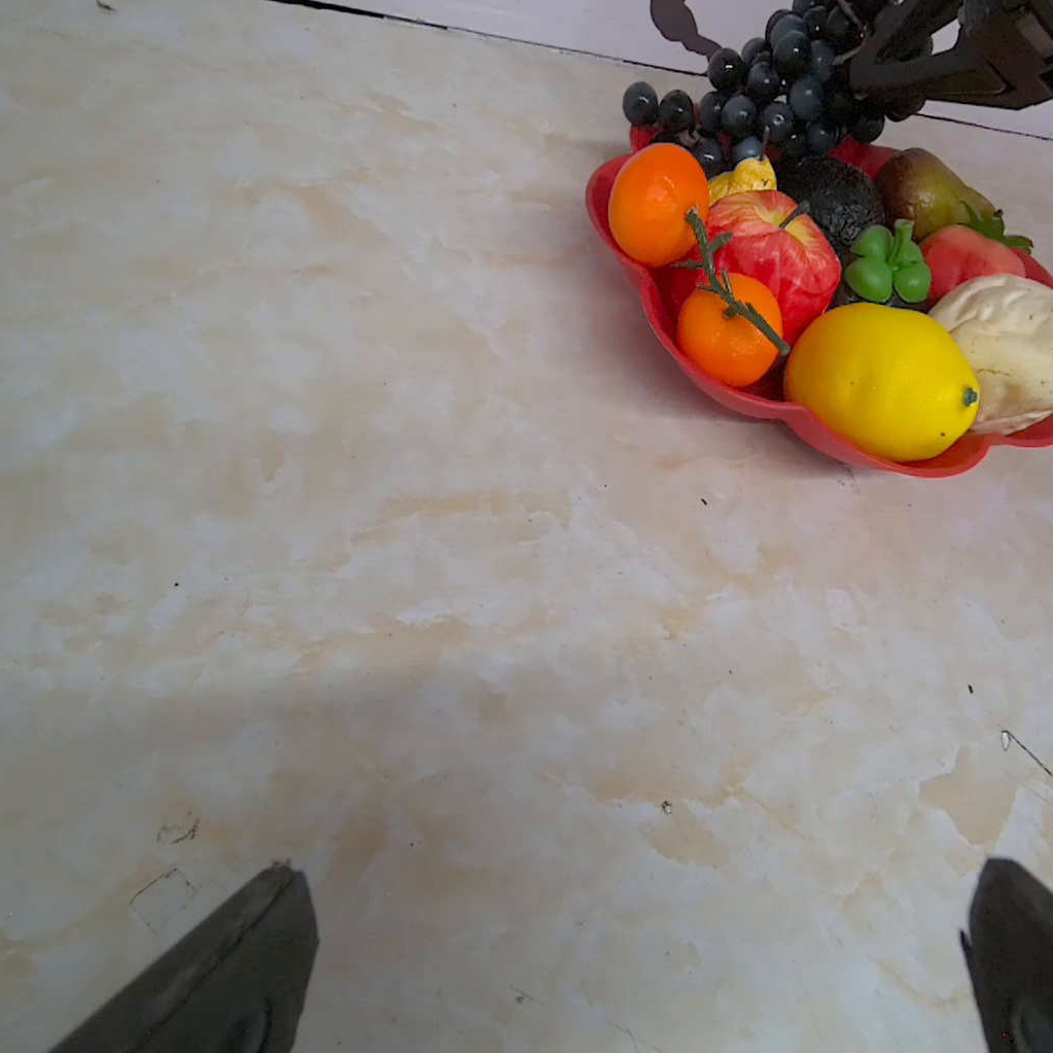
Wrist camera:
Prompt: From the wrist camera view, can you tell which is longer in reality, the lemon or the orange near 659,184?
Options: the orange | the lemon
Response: the lemon

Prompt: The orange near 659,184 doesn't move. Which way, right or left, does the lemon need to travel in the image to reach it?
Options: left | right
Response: left

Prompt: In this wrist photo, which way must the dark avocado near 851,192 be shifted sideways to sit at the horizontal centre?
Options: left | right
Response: left

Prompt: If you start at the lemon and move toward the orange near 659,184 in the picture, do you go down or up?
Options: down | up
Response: up

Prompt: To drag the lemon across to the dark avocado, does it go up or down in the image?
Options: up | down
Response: up

